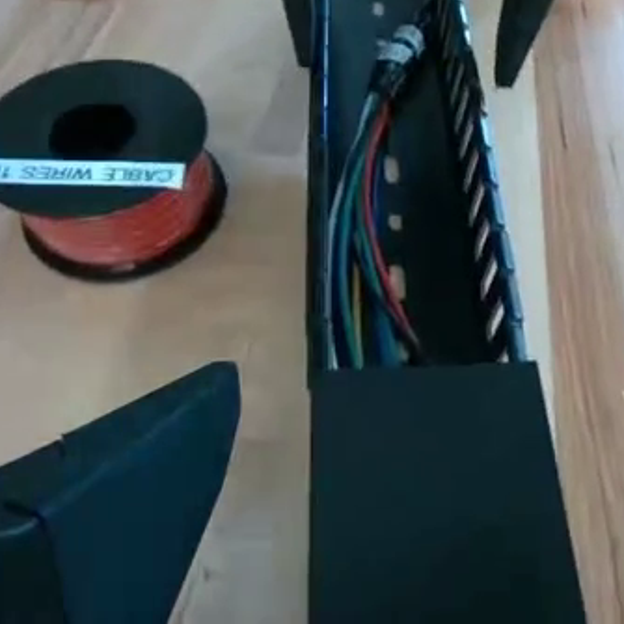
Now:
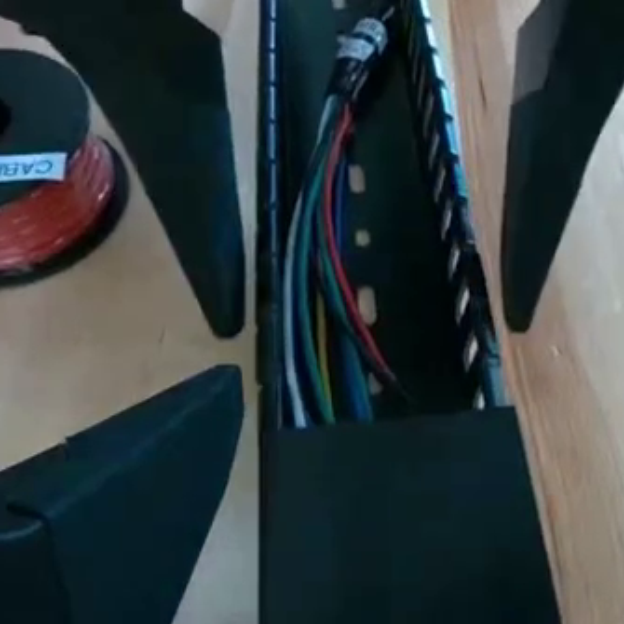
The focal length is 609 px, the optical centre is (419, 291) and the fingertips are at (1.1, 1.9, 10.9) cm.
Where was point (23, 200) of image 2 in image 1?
[140, 204]
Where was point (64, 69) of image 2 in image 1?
[184, 84]
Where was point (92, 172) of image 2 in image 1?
[199, 185]
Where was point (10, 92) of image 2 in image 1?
[136, 102]
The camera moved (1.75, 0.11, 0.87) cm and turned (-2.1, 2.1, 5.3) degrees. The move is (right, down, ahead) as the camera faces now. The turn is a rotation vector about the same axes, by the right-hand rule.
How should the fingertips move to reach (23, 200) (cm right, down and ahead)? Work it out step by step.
Same point in image 1: (140, 204)
Lens distortion: small
Without the rotation = (140, 204) rotated by (2.1, -2.1, -5.3) degrees = (103, 207)
Shift in x = 103 - 23 = 80 px
Pixels from centre = 103 - 419 = -316 px
Depth = (focal length * move right - pixels from centre * move ahead) / shift = (609 * 1.75 - (-316) * 0.87) / 80 = (1065.75 - (-274.92)) / 80 = 1340.67 / 80 = 16.8 cm
Right of the camera ≈ -11.1 cm
Down from the camera ≈ -2.6 cm
Offset = (right, down, depth) - fingertips = (-11.1, -2.6, 16.8) - (1.1, 1.9, 10.9) = (-12.2, -4.5, 5.9) cm
Would the fingertips close on that exact spot? no
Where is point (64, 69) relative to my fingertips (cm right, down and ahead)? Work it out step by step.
Same point in image 1: (184, 84)
Lens distortion: small
Without the rotation = (184, 84) rotated by (2.1, -2.1, -5.3) degrees = (135, 80)
Shift in x = 135 - 64 = 71 px
Pixels from centre = 135 - 419 = -284 px
Depth = (focal length * move right - pixels from centre * move ahead) / shift = (609 * 1.75 - (-284) * 0.87) / 71 = (1065.75 - (-247.08)) / 71 = 1312.83 / 71 = 18.5 cm
Right of the camera ≈ -10.9 cm
Down from the camera ≈ -6.9 cm
Offset = (right, down, depth) - fingertips = (-10.9, -6.9, 18.5) - (1.1, 1.9, 10.9) = (-12.0, -8.8, 7.6) cm
Would the fingertips close on that exact spot? no
